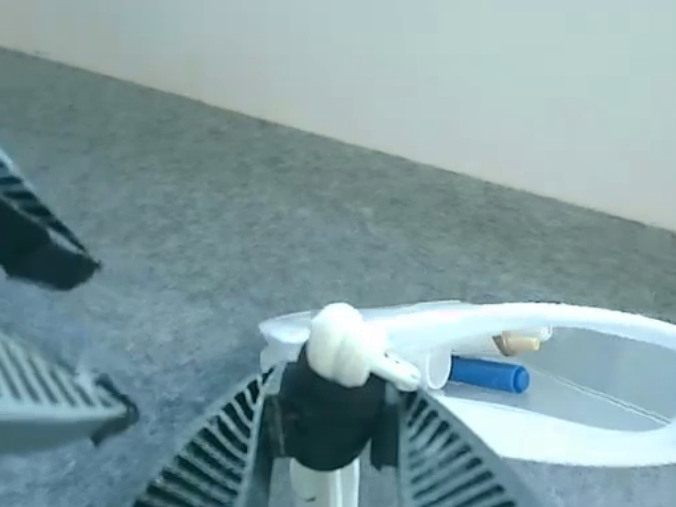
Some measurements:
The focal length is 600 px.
(1) whats closer to the camera the spot at (405,205) or the spot at (247,276)
Tell me briefly.
Solution: Should be the spot at (247,276).
(2) camera to the spot at (254,114) distance pls
Answer in a sentence.
Solution: The camera is 57.6 cm from the spot at (254,114).
(3) Need to know if the spot at (239,351) is further from the camera than the spot at (11,140). Reply YES or NO.
Solution: NO
(4) Along the viewing direction, how far away is the spot at (76,145)? Answer in a sentence.
Solution: The depth is 50.3 cm.
(5) What's the range from the camera to the spot at (634,109)? Tell me briefly.
Solution: Roughly 44.1 cm.
